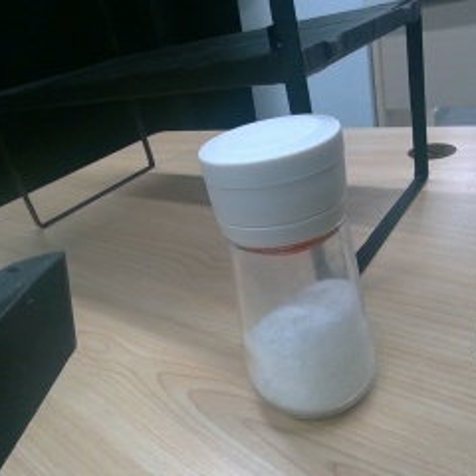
the white-lidded jar at [270, 163] aperture needed: 0.05 m
the white-lidded jar at [270, 163] max extent: 0.14 m
depth at the white-lidded jar at [270, 163]: 0.15 m
